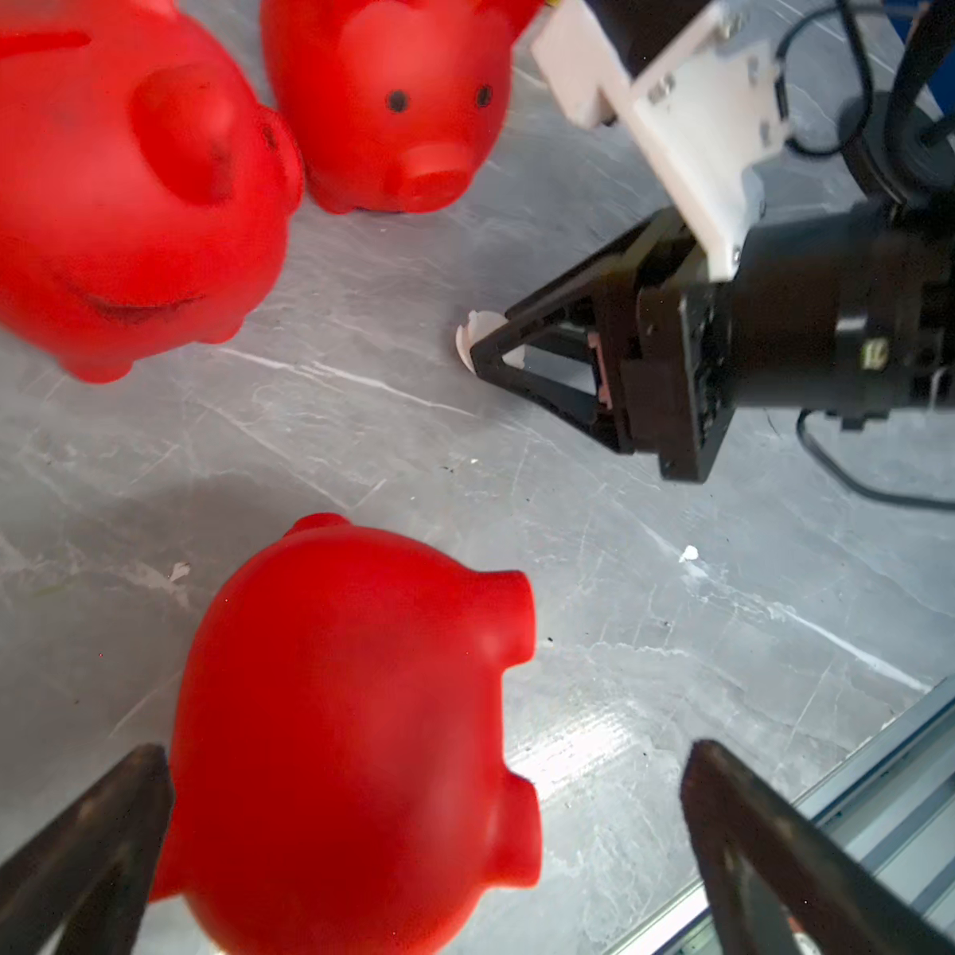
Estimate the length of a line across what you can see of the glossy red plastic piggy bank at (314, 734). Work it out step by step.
Real span ≈ 8.4 cm
Edges: (173, 734), (501, 734)
Apparent span = 501 - 173 = 328 px
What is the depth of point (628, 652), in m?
0.26
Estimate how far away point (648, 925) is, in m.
0.23
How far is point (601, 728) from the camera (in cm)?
24.7
